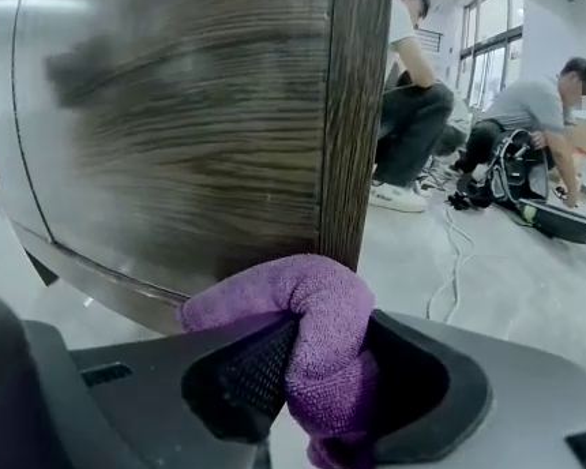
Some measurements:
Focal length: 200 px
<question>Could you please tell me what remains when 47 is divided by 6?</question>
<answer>A remainder of 5</answer>
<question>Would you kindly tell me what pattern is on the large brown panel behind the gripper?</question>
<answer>It has a streaky wood-grain pattern.</answer>
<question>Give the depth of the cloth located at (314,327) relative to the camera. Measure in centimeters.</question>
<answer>The depth is 9.0 centimeters.</answer>
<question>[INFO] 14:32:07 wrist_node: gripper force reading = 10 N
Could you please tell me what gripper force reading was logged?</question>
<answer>10 N</answer>
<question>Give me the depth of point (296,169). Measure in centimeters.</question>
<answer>Somewhere near 10.3 centimeters.</answer>
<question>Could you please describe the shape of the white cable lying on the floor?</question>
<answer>It is long and thin, with winding curves.</answer>
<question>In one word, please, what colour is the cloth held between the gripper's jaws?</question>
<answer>Purple</answer>
